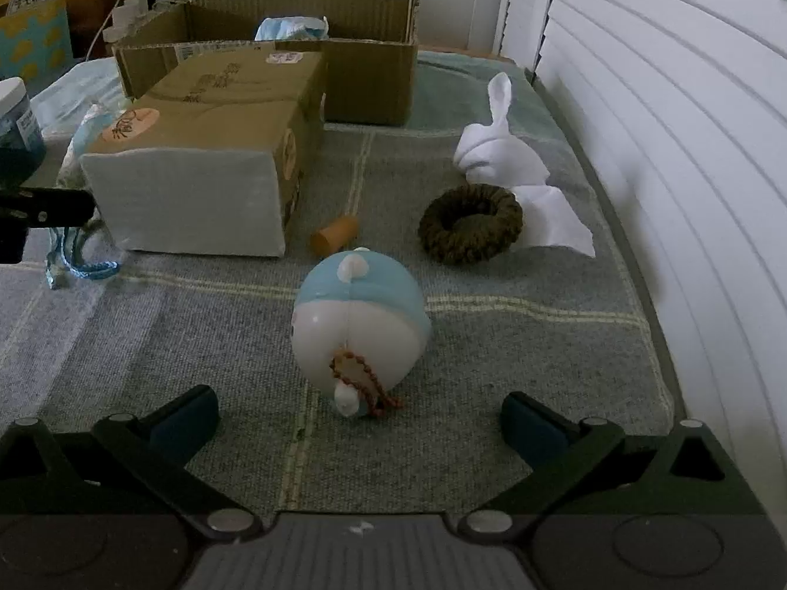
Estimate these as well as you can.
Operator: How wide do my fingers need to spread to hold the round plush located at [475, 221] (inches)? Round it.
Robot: 2 inches
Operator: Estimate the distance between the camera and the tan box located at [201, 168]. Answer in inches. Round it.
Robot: 7 inches
